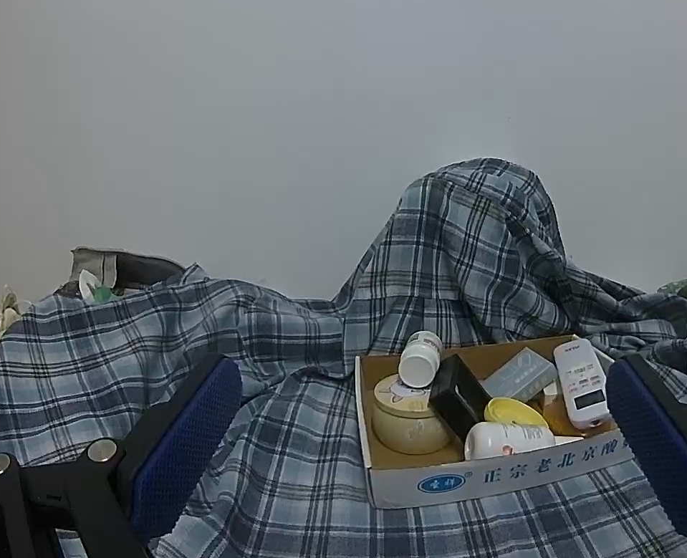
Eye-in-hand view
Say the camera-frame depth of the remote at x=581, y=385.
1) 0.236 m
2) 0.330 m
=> 2)
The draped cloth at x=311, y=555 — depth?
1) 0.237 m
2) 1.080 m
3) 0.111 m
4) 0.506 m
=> 1)
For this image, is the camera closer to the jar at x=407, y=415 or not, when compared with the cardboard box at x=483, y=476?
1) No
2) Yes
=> 1)
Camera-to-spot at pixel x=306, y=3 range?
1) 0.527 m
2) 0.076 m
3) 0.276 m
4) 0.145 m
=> 1)
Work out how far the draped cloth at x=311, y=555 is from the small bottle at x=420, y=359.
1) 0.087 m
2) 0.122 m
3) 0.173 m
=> 3)
